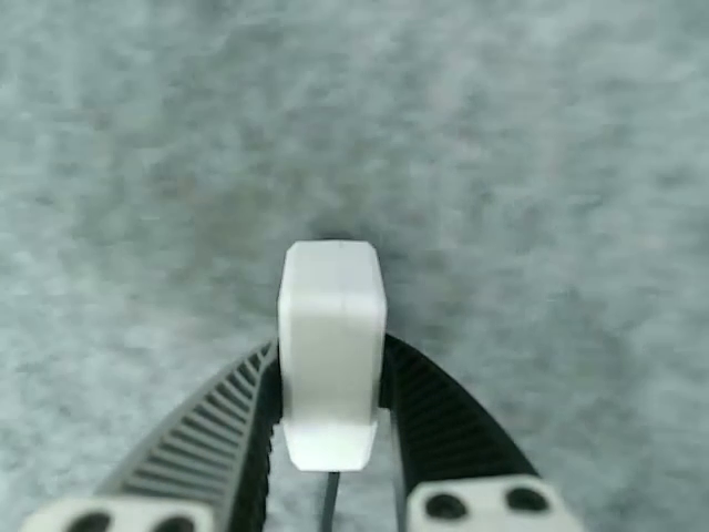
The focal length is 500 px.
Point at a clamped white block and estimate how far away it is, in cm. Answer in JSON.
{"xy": [329, 310], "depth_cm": 10.1}
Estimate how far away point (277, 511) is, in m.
0.15
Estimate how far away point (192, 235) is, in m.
0.13
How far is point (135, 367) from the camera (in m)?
0.14
